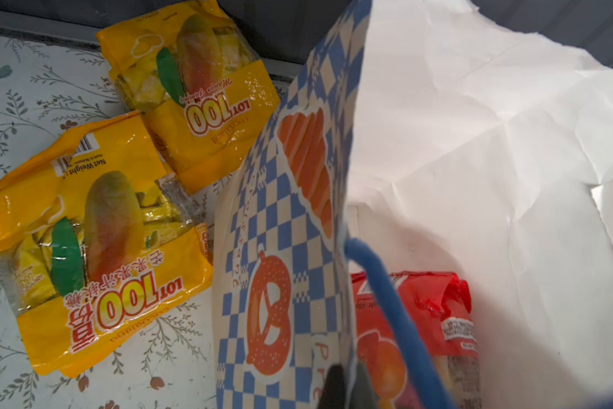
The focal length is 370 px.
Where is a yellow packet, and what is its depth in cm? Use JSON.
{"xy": [93, 237], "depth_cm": 29.2}
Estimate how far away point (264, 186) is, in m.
0.163
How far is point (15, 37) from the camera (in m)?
0.410
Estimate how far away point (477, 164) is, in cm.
25.8
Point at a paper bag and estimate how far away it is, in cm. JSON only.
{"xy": [453, 136], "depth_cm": 25.3}
